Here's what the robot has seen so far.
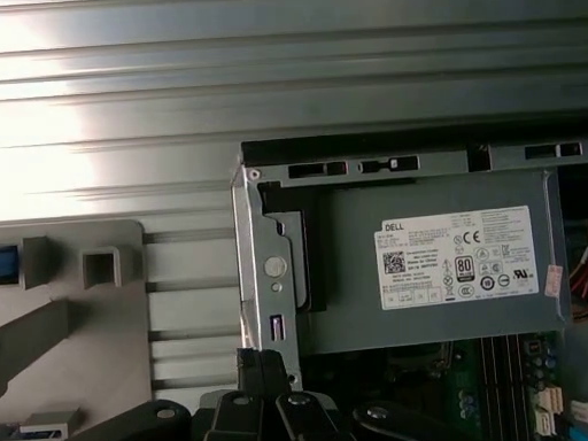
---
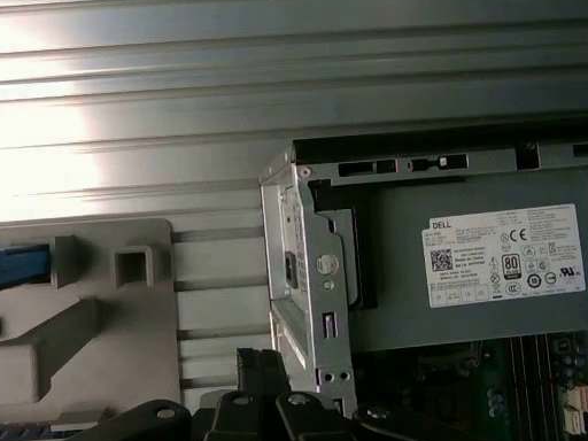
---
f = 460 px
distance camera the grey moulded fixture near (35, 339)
23.6 cm
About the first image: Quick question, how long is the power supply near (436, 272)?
11.8 cm
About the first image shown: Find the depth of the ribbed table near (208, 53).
38.1 cm
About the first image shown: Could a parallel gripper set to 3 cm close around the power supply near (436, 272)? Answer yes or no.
No
